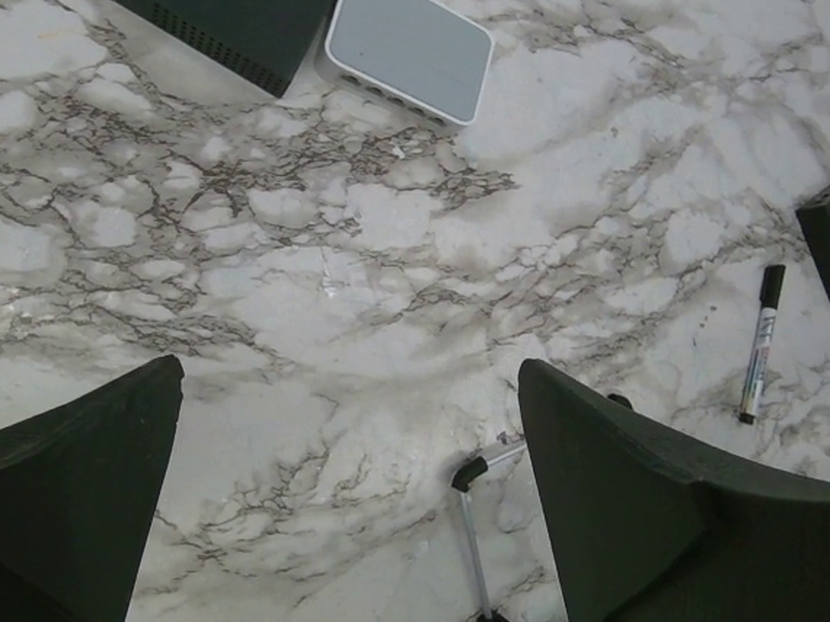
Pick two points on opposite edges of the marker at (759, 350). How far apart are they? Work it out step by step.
Physical span ≈ 13.8 cm
Edges: (747, 423), (775, 265)
Apparent span = √((775 − 747)² + (423 − 265)²) = 160 px
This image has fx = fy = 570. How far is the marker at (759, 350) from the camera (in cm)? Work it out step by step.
Distance = focal length × physical span ÷ apparent span = 570 × 13.8 ÷ 160 = 49.2 cm
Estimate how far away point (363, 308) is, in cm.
34.2
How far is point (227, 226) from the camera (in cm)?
31.4
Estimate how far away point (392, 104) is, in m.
0.357
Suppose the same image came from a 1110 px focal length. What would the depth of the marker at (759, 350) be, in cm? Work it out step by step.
Distance = focal length × physical span ÷ apparent span = 1110 × 13.8 ÷ 160 = 95.7 cm
